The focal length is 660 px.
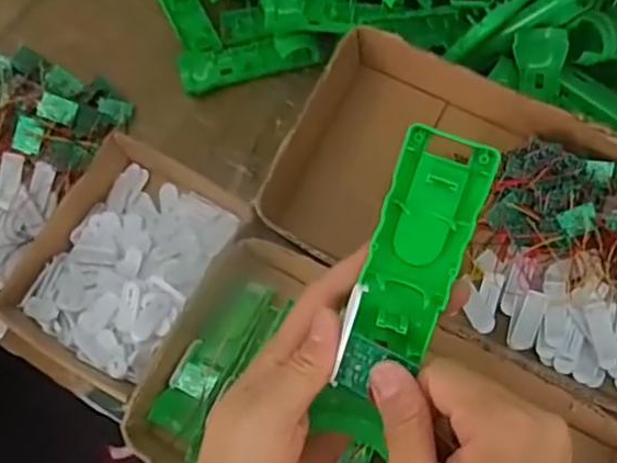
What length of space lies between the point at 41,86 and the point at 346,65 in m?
0.343

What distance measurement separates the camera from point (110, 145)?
2.308ft

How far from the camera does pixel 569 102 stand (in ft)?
2.198

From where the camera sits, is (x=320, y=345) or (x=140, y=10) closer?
(x=320, y=345)

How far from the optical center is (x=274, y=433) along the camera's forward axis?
0.945 feet

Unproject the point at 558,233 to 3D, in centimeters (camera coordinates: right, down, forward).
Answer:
(23.0, 0.1, 59.6)

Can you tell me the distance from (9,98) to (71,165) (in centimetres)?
9.9

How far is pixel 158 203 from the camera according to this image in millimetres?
733

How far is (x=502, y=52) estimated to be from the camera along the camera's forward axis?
2.216ft

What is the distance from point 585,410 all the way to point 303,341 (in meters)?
0.370

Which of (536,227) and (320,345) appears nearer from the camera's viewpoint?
(320,345)

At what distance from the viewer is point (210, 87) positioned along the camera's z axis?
0.776m

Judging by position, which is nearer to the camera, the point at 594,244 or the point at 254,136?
the point at 594,244

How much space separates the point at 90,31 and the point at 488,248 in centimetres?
53.9

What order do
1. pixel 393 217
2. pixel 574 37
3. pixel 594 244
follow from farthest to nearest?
pixel 574 37, pixel 594 244, pixel 393 217

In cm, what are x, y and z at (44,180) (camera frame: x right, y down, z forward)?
(-27.9, -5.4, 73.1)

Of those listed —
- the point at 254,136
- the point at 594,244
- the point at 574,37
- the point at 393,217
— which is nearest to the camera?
the point at 393,217

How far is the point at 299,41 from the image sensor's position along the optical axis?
732 mm

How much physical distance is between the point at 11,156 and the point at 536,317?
562 millimetres

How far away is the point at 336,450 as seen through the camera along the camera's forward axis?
34.1 cm

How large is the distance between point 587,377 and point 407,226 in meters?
0.384

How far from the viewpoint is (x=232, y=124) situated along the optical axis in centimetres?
76.9

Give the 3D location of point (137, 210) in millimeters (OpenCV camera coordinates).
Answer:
(-182, -23, 726)
